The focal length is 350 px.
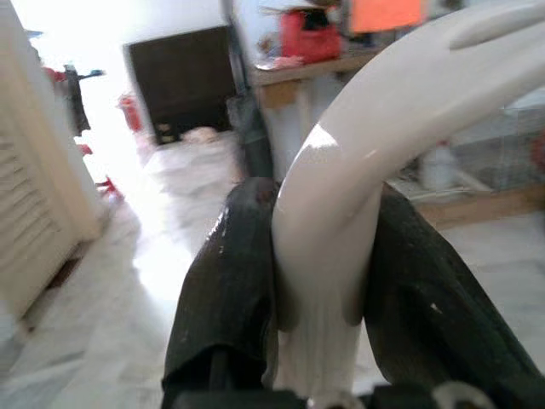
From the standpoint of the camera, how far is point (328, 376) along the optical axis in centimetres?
8.6

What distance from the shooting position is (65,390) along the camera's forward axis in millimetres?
970

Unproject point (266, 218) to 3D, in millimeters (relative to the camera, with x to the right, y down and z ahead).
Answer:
(-2, 4, 70)

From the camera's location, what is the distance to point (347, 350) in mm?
85

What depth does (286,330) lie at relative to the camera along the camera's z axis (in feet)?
0.244

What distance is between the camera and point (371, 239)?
65 mm

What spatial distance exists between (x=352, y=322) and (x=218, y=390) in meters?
0.033

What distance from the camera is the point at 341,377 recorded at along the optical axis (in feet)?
0.299

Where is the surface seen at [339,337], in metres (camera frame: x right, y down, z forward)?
(0.015, 0.032, 0.078)

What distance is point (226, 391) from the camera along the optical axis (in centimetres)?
7.0

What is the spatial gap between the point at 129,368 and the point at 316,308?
1.127 metres

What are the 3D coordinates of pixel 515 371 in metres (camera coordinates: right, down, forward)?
(0.052, 0.037, 0.075)

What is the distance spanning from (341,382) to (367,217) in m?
0.055

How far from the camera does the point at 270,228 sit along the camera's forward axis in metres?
0.068

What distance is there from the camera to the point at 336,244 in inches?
2.42
